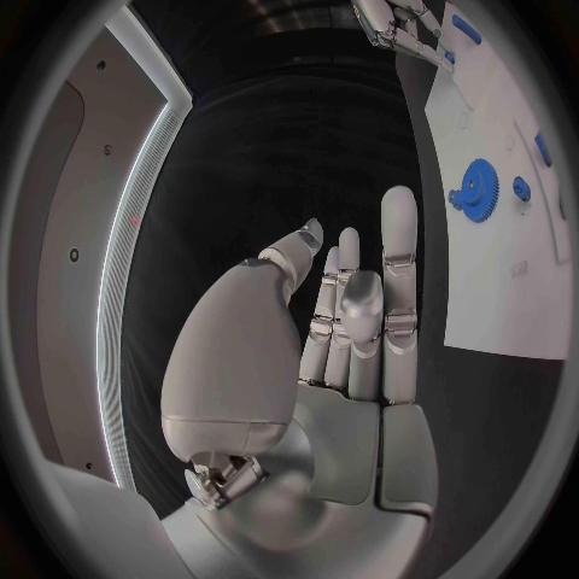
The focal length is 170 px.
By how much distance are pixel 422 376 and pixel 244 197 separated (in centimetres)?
79.9

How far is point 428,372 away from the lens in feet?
0.645

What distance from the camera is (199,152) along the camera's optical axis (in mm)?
844

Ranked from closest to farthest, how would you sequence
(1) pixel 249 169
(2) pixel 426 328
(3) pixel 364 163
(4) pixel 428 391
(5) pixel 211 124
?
(4) pixel 428 391
(2) pixel 426 328
(3) pixel 364 163
(1) pixel 249 169
(5) pixel 211 124

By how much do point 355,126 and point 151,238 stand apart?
134.2 cm

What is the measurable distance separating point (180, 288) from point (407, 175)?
113.4 centimetres

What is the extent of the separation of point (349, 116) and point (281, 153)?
1.263ft

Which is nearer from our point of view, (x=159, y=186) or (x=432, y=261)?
(x=432, y=261)

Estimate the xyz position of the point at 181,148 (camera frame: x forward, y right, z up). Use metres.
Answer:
(0.926, -0.867, 0.888)

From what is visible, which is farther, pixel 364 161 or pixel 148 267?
pixel 148 267

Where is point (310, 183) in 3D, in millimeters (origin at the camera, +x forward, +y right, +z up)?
(622, 75, 352)

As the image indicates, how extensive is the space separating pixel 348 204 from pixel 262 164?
43.5 centimetres

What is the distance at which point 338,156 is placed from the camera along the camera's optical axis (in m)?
0.608

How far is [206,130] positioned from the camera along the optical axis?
866mm

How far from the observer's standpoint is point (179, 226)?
2.585ft

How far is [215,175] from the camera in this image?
765 mm

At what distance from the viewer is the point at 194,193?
0.789 metres

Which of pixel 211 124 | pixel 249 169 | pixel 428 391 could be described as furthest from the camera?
pixel 211 124

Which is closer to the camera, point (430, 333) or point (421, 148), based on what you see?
point (430, 333)

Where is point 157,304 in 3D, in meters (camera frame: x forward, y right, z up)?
(0.763, -0.784, -0.064)

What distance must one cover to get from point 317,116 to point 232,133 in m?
0.516

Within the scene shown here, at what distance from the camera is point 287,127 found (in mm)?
691

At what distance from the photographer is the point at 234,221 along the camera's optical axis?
0.687 meters
